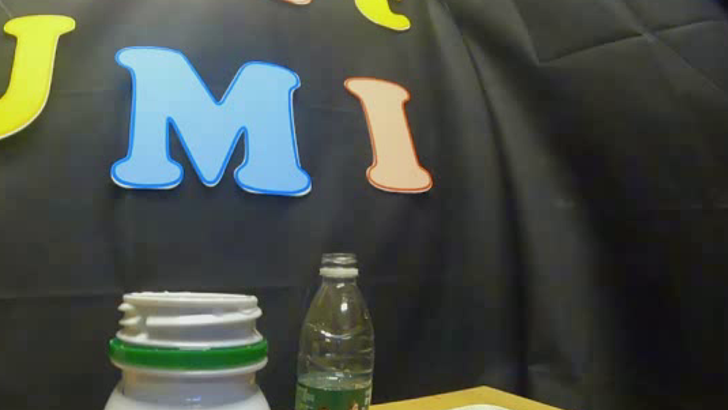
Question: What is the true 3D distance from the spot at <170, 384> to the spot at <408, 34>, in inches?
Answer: 43.2in

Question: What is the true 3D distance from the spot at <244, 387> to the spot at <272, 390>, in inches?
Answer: 24.7in

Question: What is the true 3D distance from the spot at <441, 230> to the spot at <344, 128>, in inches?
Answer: 11.5in

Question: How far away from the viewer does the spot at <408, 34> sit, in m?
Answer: 1.027m

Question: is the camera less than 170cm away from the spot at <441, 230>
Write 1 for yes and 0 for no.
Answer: 1

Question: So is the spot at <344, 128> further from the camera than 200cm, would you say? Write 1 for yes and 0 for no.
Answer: 0

